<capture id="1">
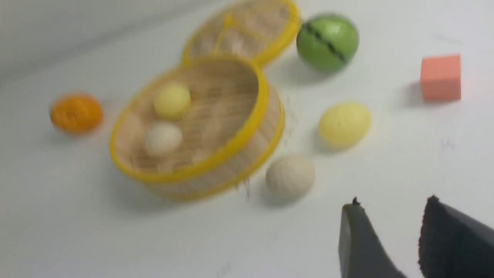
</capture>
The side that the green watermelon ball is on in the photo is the right.
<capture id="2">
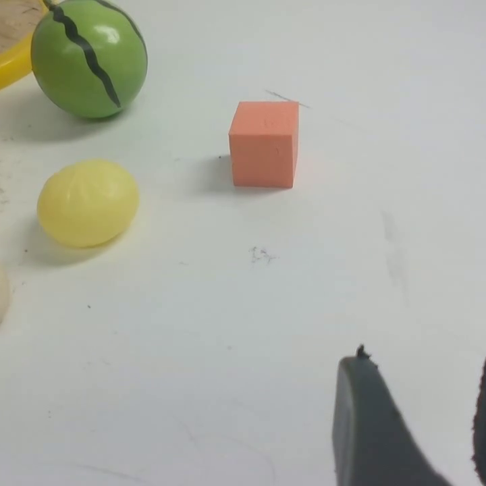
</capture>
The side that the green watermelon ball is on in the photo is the left.
